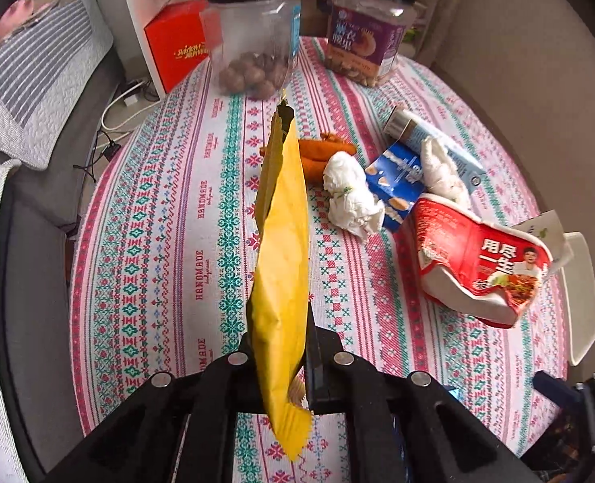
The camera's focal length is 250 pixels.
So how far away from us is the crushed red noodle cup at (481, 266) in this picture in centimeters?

15.2 centimeters.

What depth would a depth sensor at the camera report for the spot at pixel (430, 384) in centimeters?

5.1 centimeters.

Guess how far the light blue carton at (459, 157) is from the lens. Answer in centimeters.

20.6 centimeters.

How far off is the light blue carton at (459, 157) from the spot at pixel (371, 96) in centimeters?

15.1 centimeters.

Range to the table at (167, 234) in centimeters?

19.7 centimeters.

